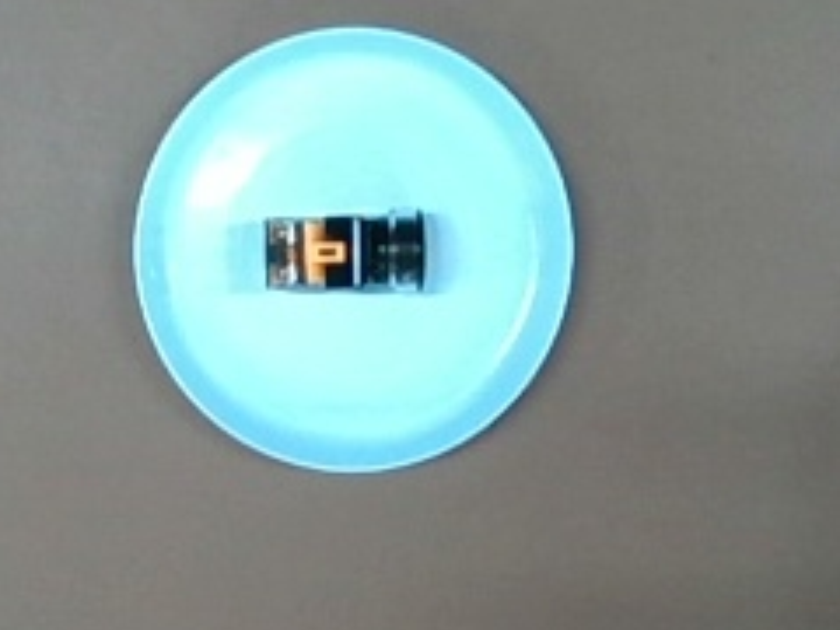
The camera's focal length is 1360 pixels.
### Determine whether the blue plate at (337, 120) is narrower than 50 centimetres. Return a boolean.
True

